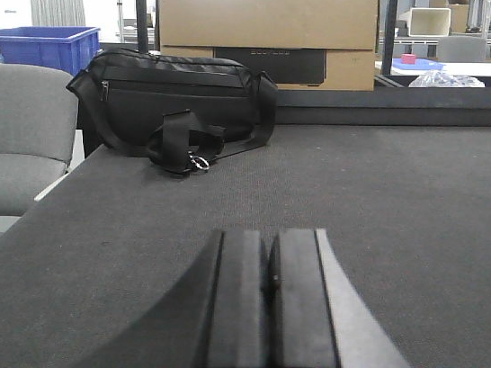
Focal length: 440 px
Input: Which one is deeper in the image, the blue bin at 67,49 or the cardboard box at 283,30?
Output: the blue bin
Input: Does a 630 millimetres opening suffice to grasp the black bag at 141,104 across its width? (Y/N)
Output: Y
Input: i need the depth for the black bag at 141,104
I need it in millimeters. Roughly is fine.
Output: ~756 millimetres
